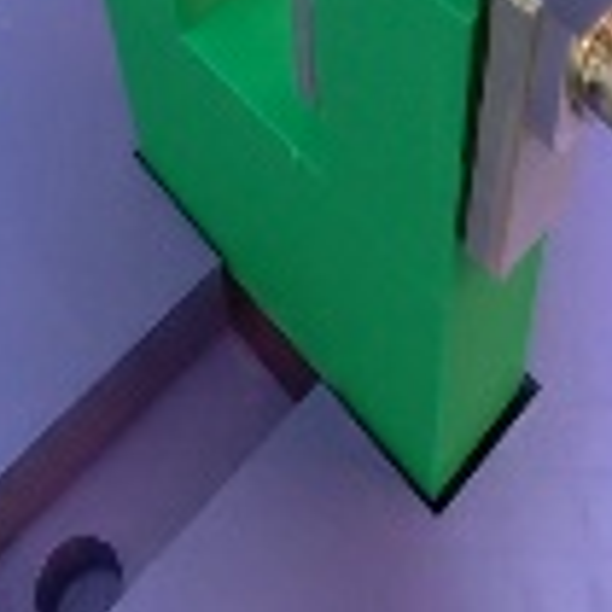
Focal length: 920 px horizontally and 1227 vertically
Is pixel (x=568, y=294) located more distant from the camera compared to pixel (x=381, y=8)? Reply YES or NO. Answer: YES.
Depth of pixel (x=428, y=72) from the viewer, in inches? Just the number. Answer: 4.9
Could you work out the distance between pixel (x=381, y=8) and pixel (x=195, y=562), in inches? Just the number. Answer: 3.8
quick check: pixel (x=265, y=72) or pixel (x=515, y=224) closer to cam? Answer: pixel (x=515, y=224)
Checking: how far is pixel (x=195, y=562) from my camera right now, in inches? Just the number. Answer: 7.3
